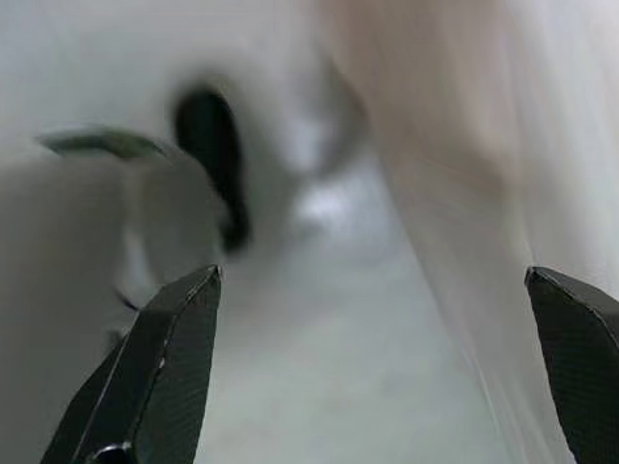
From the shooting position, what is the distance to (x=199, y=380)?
0.093m

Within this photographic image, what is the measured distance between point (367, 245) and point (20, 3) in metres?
0.431

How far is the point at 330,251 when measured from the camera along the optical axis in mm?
582

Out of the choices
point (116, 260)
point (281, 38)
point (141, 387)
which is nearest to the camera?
point (141, 387)

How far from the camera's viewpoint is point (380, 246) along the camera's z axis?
57.4cm

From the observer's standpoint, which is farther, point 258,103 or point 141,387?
point 258,103

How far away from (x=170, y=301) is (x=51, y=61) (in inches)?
21.52

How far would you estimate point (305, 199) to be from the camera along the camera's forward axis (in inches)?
22.37

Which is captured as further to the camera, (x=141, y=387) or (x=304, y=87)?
(x=304, y=87)

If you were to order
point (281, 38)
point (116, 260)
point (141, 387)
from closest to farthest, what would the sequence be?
point (141, 387)
point (116, 260)
point (281, 38)

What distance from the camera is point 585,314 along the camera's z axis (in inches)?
3.36

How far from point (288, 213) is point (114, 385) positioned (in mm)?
491

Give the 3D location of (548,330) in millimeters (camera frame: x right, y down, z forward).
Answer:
(46, 19, 99)

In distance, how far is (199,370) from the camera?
0.093m

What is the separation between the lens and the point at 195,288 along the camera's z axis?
9.6 cm

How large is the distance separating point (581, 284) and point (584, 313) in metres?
0.012

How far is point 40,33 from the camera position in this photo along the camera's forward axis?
1.773 feet

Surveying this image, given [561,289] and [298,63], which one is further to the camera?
[298,63]

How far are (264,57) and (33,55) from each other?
236 mm

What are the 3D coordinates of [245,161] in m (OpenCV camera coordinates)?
(-0.067, -0.074, 0.555)

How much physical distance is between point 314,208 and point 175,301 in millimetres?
482

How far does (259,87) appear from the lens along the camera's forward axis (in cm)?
54.3

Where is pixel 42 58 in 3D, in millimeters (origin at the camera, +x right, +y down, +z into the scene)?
(-272, -177, 545)
